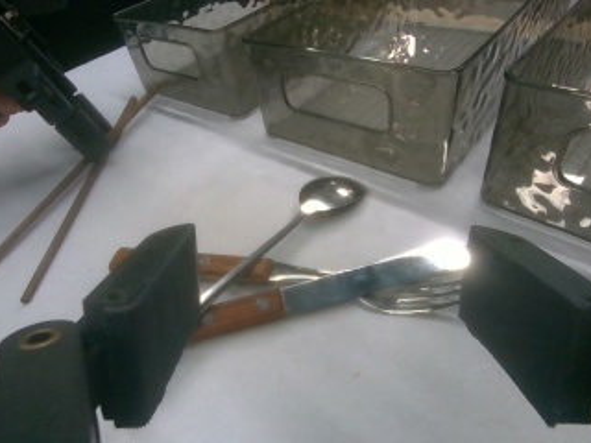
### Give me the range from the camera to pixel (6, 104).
About 27.3cm.

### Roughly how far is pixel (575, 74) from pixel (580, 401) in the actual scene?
About 31.6cm.

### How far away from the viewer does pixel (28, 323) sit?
About 21.9cm.

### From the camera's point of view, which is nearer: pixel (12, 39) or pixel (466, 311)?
Pixel (466, 311).

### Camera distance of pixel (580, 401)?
About 7.1cm.

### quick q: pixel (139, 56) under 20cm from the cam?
No.

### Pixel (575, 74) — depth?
About 30.2cm.

